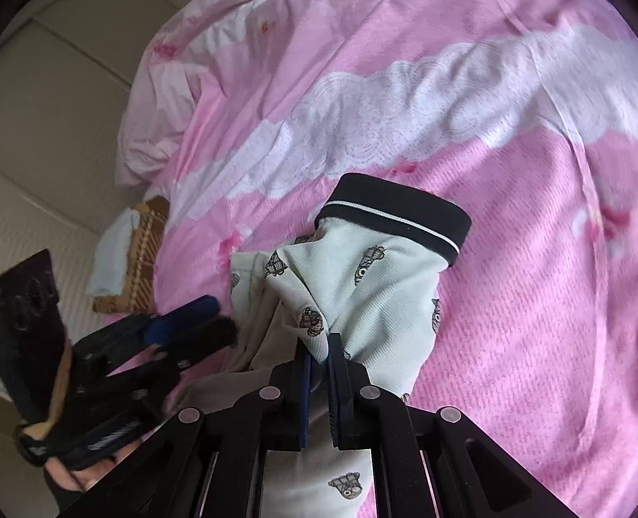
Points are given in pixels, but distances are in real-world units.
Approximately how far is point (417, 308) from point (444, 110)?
0.600 ft

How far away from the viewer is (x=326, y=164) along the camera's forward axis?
0.831 ft

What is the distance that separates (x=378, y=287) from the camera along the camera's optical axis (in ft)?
0.388

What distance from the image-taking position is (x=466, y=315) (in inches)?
4.80

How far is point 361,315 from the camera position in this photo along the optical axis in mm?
113

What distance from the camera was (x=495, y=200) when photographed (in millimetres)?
138

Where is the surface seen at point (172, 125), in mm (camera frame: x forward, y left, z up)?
(506, 350, 327)

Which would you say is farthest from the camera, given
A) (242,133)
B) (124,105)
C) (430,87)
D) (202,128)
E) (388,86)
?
(124,105)

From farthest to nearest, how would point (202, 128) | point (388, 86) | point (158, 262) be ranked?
1. point (202, 128)
2. point (158, 262)
3. point (388, 86)

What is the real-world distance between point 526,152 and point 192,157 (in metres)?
0.532

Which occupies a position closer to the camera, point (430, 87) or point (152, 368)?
point (152, 368)

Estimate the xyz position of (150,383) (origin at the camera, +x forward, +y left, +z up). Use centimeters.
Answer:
(10.1, 8.3, -6.1)

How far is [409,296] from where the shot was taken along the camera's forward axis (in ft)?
0.375

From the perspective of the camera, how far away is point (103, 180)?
0.994m

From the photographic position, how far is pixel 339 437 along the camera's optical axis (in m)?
0.063

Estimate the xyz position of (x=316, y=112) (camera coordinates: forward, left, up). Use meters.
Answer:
(0.269, 0.002, 0.168)

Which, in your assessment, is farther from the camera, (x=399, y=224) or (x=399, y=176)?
(x=399, y=176)

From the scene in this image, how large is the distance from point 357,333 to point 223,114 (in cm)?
48.6

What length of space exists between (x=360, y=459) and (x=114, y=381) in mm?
133

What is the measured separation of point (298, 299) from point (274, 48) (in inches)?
16.47

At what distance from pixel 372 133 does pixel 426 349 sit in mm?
194

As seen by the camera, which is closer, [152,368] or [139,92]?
[152,368]

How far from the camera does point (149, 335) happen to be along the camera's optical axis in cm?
14.7
